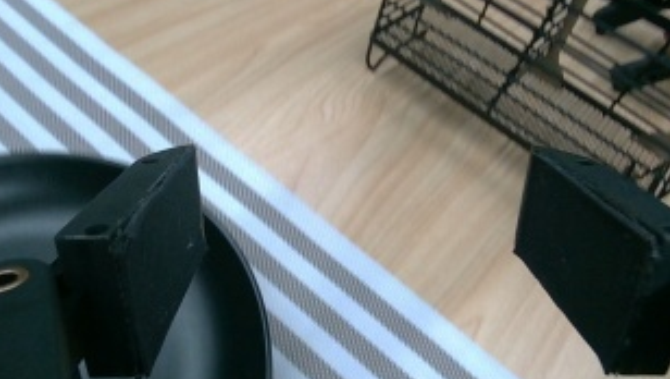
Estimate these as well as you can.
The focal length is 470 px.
farther from lens, the spot at (320, 310) or the spot at (29, 81) - the spot at (29, 81)
camera range to the spot at (366, 295) - 246 mm
the spot at (66, 186) distance from lens - 234 mm
the spot at (340, 367) range from camera - 222 mm
depth at the spot at (527, 356) - 241 mm
